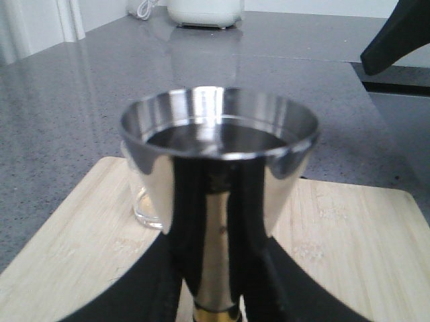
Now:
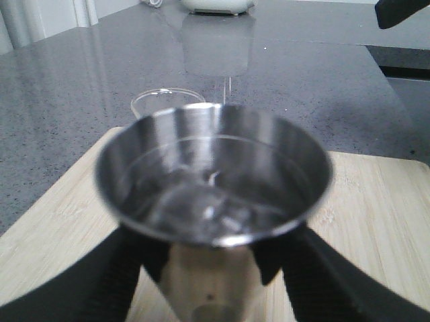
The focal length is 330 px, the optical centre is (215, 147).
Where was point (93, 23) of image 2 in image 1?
[80, 37]
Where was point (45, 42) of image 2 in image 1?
[32, 59]
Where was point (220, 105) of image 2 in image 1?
moved
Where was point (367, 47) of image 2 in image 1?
[351, 64]
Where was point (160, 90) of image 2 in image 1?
hidden
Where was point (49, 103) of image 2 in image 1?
[37, 128]
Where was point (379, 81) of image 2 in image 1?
[364, 101]
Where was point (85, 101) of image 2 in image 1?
[74, 125]
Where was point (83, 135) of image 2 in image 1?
[73, 163]
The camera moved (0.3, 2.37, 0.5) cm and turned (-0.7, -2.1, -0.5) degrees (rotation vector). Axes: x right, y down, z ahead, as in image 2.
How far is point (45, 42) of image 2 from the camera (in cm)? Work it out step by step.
Same point in image 1: (32, 59)
Lens distortion: small
Without the rotation = (32, 59) rotated by (0.7, 2.1, 0.5) degrees = (48, 55)
Disparity in y = 55 - 42 = 13 px
Pixels from centre = 55 - 147 = -92 px
Depth = (focal length * move down - pixels from centre * move ahead) / disparity = (330 * 2.37 - (-92) * 0.5) / 13 = (782.1 - (-46)) / 13 = 828.1 / 13 = 63.7 cm
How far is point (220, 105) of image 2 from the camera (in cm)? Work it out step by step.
Same point in image 1: it moved, so can't triangulate
Estimated depth: about 11.1 cm
